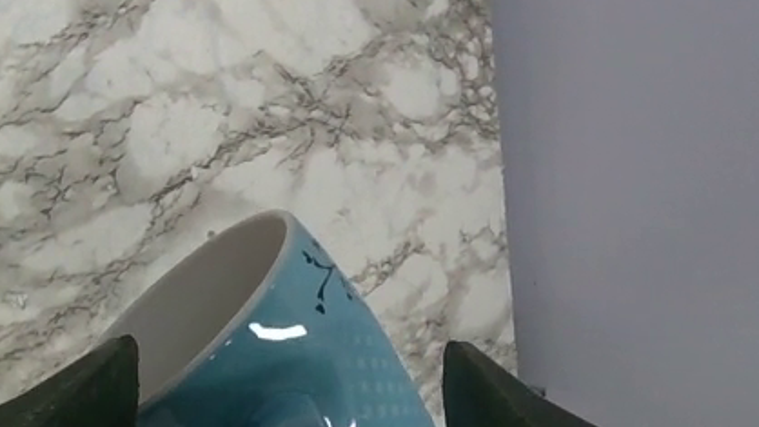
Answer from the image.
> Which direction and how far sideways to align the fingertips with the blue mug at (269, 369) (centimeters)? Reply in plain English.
From here, 0.4 centimetres to the left.
